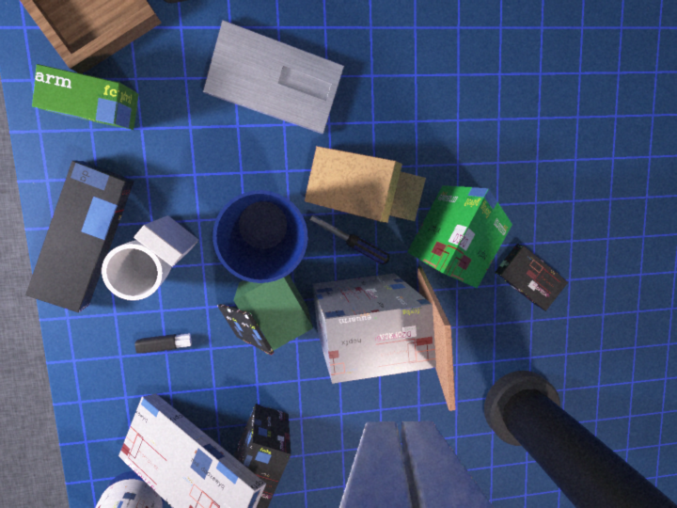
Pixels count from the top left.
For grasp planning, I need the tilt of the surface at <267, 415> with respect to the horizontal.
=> 90 degrees
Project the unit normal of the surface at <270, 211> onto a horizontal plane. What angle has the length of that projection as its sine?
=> 0 degrees
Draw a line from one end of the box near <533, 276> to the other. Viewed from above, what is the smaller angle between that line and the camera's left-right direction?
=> 37 degrees
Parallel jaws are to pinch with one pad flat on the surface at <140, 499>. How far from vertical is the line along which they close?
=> 90 degrees
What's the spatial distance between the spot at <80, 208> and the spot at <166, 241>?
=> 4 inches
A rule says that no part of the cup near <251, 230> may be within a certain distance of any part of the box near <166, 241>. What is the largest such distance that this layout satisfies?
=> 1 inch
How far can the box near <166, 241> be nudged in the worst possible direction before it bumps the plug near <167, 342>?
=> 4 inches
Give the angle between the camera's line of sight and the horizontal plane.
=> 77 degrees
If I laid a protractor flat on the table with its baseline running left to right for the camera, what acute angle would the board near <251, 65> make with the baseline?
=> 18 degrees
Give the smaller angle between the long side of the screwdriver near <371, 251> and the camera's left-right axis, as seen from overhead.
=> 30 degrees
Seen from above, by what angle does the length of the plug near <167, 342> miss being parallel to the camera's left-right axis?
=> 5 degrees
